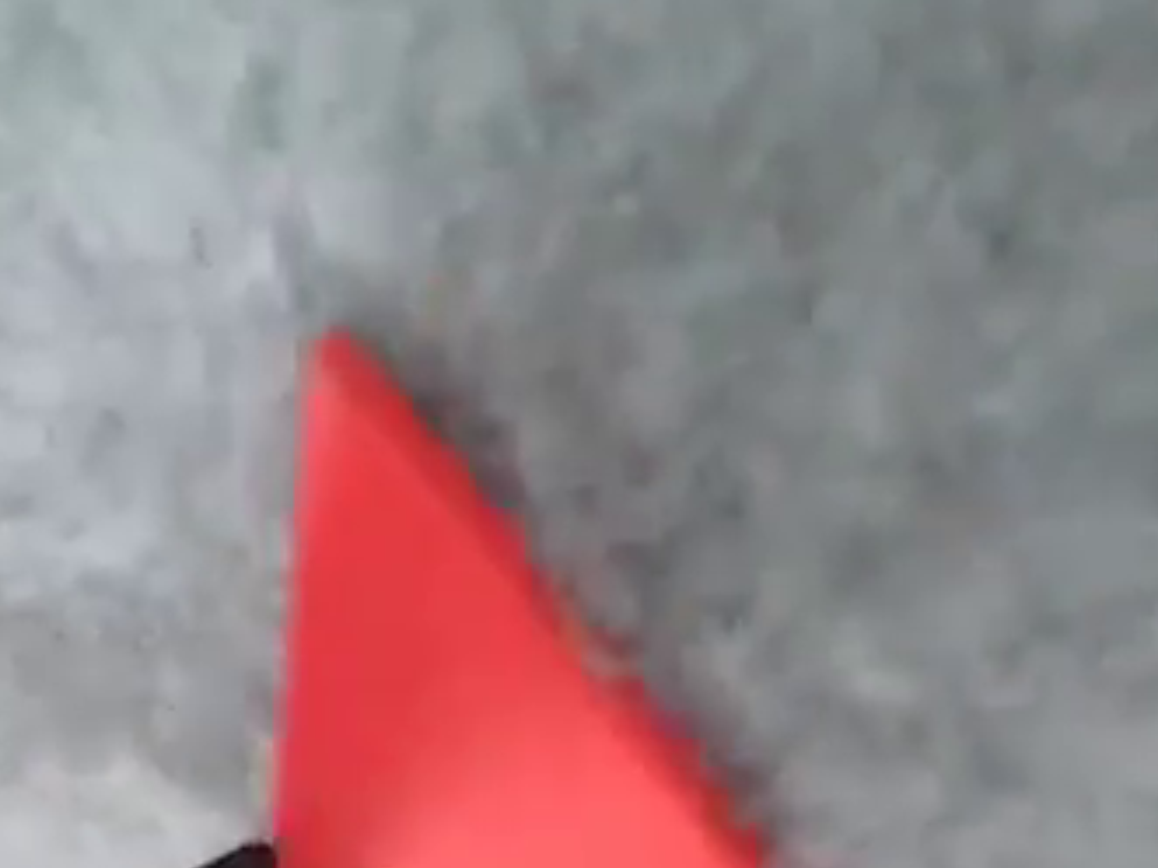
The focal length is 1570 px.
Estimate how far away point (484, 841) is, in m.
0.12
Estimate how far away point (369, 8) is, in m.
0.10
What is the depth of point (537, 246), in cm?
10.3
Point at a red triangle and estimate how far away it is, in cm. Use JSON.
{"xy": [516, 855], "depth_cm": 11.9}
